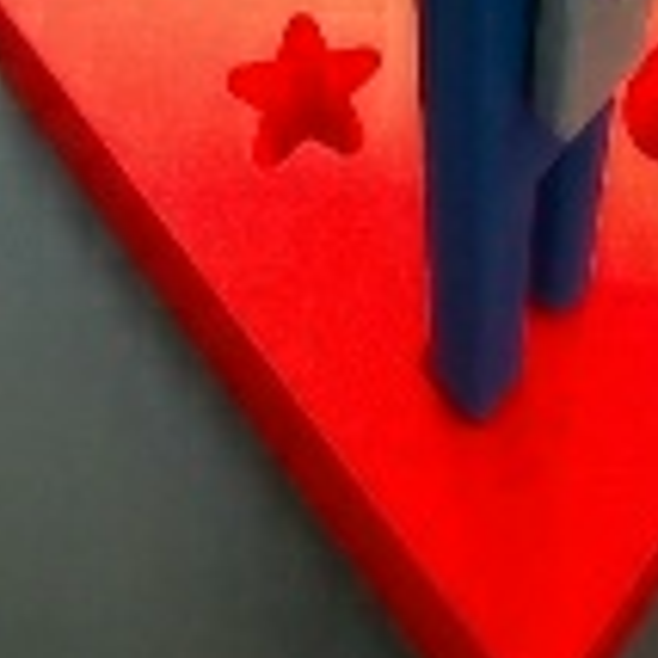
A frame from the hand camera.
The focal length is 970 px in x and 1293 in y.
1. Which of these is closer to the viewer: the spot at pixel <525, 605> or the spot at pixel <642, 181>?
Should be the spot at pixel <525, 605>.
2. The spot at pixel <52, 156> — depth?
30.0 centimetres or so.
3. is the spot at pixel <156, 390> closer than 20 centimetres to the camera
no
4. The spot at pixel <581, 433> is it farther from camera than the spot at pixel <501, 249>?
yes
5. Compute the depth of the spot at pixel <476, 415> in camera coordinates.
Roughly 19.6 centimetres from the viewpoint.
